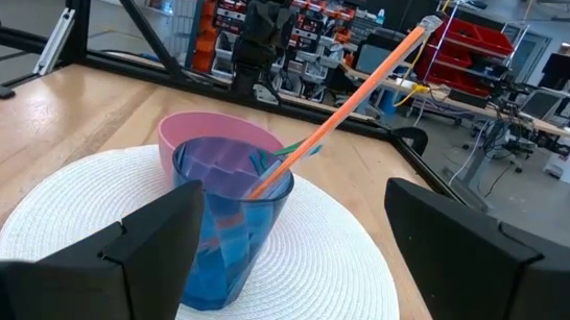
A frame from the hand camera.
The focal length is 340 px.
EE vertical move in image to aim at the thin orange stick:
Up
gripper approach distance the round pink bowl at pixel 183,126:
30.3 cm
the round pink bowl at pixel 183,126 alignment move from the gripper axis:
Left 10.8 cm, down 8.4 cm
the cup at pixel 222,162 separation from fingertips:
18.1 cm
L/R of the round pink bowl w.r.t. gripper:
Left
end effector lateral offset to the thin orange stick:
Right 11.0 cm
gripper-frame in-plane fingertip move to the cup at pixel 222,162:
Left 4.3 cm, down 6.6 cm
